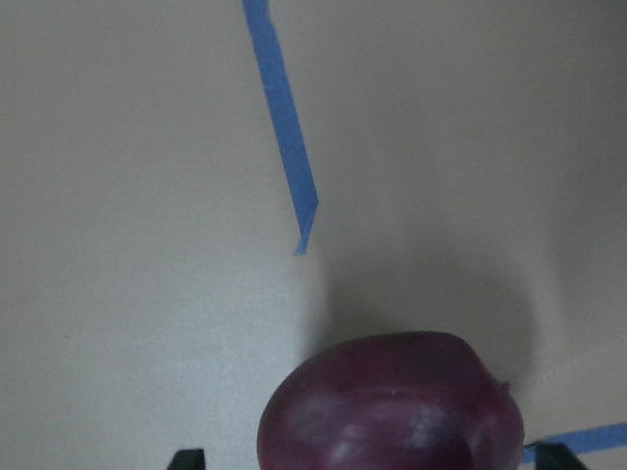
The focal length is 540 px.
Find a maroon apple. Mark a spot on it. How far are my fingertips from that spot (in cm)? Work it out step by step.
Where the fingertips would meet: at (366, 457), depth ≈ 16.0 cm
Maroon apple: at (390, 438), depth ≈ 16.6 cm
Ahead = object depth − fingertip depth = 16.6 − 16.0 = 0.6 cm
Right of the fingertips ≈ 0.8 cm
Down from the fingertips ≈ -0.4 cm
Distance = √(ahead² + right² + down²) = √(0.6² + 0.8² + (-0.4)²) = 1.1 cm
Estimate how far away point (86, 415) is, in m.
0.236
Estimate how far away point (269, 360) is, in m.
0.222
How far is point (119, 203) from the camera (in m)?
0.218
